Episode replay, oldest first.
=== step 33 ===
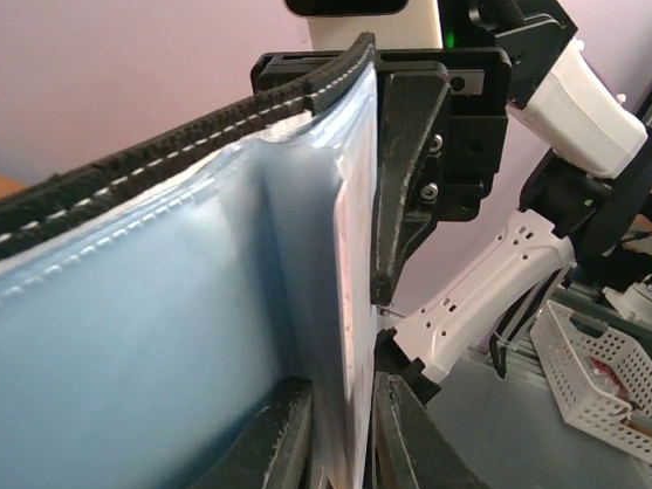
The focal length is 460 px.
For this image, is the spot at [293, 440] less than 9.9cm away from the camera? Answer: Yes.
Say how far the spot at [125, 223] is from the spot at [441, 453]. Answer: 5.3cm.
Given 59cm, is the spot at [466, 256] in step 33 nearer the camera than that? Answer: No.
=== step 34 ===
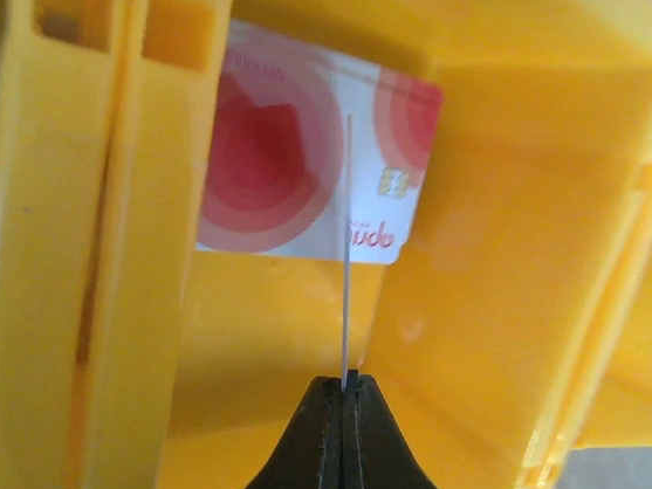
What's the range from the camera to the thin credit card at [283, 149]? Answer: 12.3cm.
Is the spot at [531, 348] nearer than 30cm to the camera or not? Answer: Yes.
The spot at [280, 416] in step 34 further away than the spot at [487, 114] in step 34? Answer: Yes.
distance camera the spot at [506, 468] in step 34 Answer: 13.2cm.
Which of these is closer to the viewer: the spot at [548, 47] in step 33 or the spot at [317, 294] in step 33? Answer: The spot at [317, 294] in step 33.
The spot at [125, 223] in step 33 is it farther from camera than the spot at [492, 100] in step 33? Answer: No.
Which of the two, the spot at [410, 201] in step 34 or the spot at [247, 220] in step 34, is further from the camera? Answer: The spot at [410, 201] in step 34.
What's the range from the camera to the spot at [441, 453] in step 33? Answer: 6.3cm.
